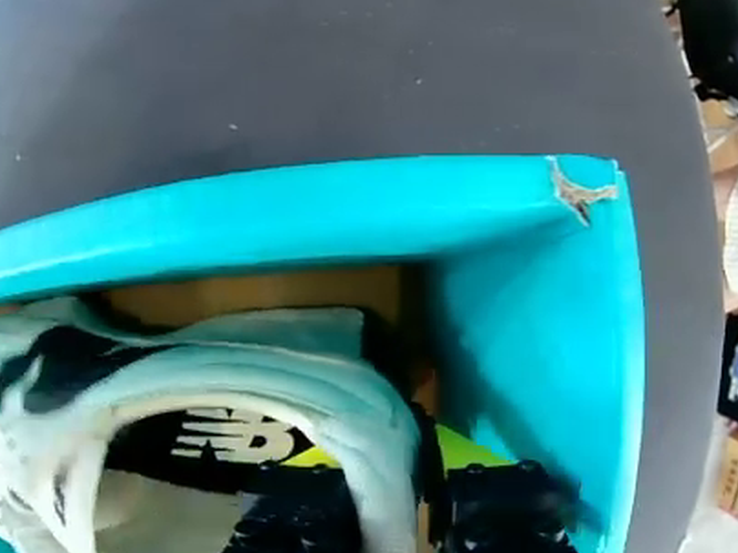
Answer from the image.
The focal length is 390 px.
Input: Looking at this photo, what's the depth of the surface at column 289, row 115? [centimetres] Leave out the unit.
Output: 18.2
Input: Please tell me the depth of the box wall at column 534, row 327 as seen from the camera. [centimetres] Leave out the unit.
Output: 7.5
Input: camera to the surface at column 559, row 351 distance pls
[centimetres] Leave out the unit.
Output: 6.6
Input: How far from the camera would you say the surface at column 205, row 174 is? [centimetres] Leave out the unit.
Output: 18.0
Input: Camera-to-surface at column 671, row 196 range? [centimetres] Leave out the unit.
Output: 19.6
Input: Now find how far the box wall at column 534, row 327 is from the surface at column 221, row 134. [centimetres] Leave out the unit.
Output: 17.5
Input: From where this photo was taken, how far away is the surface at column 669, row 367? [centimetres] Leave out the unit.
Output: 20.0
